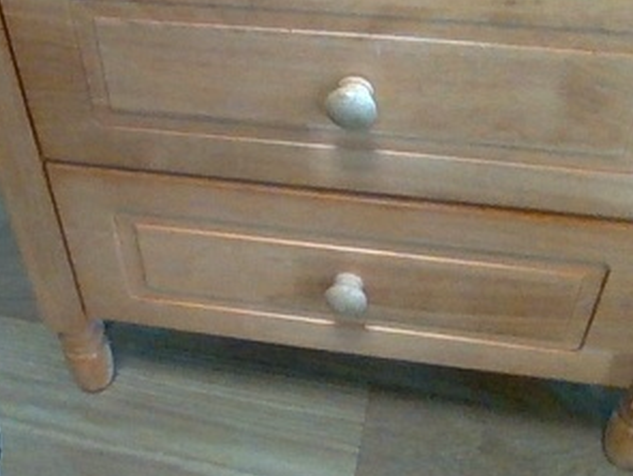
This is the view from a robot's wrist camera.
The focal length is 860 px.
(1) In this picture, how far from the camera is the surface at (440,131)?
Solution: Looks like 43.7 cm.
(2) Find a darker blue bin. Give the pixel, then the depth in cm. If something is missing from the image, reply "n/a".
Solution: n/a
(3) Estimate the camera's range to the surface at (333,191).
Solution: 48.1 cm or so.
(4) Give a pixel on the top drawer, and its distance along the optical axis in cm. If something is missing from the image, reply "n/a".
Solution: (387,82), 42.0 cm
